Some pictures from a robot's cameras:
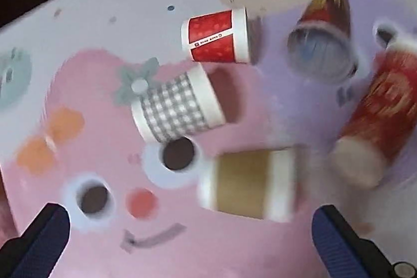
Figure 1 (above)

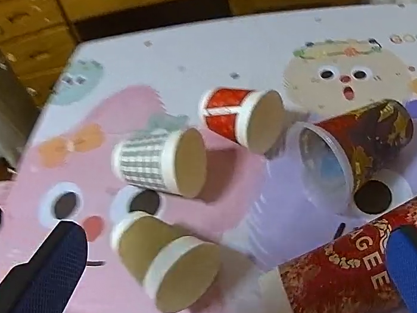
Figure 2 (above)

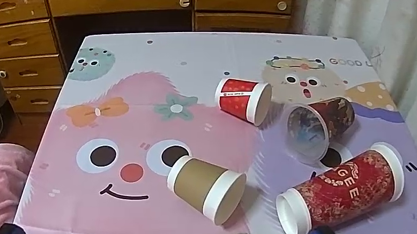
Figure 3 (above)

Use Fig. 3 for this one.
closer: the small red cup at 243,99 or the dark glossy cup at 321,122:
The dark glossy cup.
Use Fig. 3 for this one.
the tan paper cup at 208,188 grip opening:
0.062 m.
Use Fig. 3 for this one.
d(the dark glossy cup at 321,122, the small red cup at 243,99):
0.134 m.
